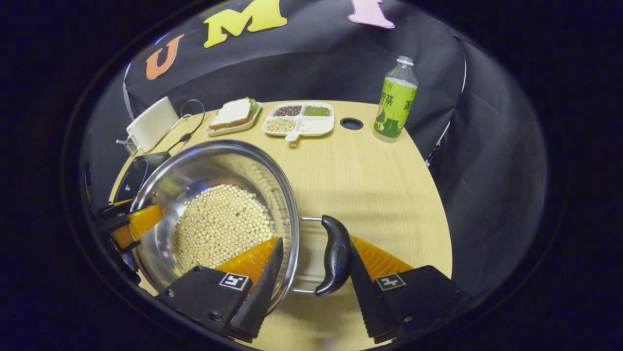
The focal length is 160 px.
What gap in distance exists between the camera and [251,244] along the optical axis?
177 millimetres

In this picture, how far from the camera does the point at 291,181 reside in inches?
9.76

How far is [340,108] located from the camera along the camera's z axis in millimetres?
405

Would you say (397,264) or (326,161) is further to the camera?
(326,161)

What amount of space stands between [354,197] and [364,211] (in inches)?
1.15

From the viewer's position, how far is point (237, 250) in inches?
6.72

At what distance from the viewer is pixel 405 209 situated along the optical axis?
20.6cm

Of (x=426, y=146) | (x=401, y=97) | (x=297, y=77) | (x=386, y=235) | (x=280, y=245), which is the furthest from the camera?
(x=426, y=146)

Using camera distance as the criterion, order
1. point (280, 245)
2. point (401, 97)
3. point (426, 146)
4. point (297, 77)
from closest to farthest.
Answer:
point (280, 245)
point (401, 97)
point (297, 77)
point (426, 146)

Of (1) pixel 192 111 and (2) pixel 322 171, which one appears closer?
(2) pixel 322 171

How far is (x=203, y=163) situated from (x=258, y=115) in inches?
10.44

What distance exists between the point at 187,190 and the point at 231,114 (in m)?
0.25

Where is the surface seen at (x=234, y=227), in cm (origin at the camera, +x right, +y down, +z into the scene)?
(-11.0, 7.6, 19.3)

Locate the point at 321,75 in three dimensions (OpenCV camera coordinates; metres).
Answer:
(0.033, -0.427, 0.458)

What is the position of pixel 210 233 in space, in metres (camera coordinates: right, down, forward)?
(-0.149, 0.090, 0.185)

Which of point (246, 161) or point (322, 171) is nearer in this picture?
point (246, 161)

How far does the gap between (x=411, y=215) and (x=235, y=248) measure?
25.6 cm

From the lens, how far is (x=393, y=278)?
0.207ft

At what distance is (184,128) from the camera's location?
1.334 ft

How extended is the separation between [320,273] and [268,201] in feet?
0.40

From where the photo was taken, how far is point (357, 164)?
26.6 centimetres

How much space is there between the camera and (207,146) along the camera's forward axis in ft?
0.63

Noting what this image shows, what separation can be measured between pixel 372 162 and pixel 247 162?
0.680ft
